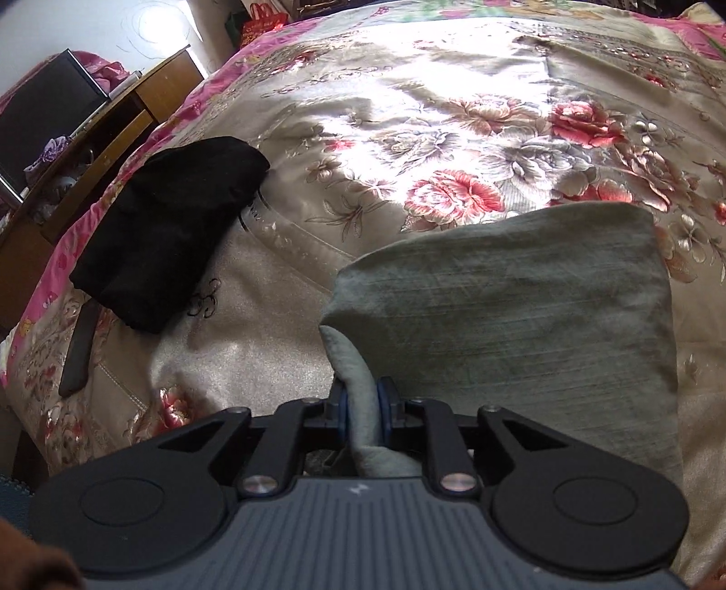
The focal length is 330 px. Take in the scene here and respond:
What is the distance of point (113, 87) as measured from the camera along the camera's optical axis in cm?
107.5

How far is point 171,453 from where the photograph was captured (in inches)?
2.36

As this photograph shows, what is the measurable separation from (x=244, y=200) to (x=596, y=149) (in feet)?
1.20

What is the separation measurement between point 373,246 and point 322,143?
173 millimetres

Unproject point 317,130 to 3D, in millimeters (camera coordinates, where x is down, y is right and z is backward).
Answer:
(-207, -47, -364)

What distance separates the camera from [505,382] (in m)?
0.14

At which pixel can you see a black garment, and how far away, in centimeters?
[168, 227], 30.0 centimeters

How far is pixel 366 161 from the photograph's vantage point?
0.30 metres

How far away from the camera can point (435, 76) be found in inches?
15.13

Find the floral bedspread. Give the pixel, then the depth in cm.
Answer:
(409, 113), 34.3 cm

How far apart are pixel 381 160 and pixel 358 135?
0.07 metres

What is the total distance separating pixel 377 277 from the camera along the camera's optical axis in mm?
162

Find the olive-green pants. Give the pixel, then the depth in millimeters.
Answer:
[522,290], 147 millimeters

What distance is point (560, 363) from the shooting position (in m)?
0.13

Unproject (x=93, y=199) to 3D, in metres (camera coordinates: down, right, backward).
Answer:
(-0.381, -0.957, -0.906)

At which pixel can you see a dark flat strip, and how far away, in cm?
[77,350], 34.1 cm

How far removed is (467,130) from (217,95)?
0.71 m

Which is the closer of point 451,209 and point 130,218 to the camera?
point 451,209

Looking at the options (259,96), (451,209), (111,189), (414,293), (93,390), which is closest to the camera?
(414,293)

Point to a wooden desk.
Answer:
(105, 136)

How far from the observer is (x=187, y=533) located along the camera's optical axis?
0.04 m

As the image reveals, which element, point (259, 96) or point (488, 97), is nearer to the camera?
point (488, 97)
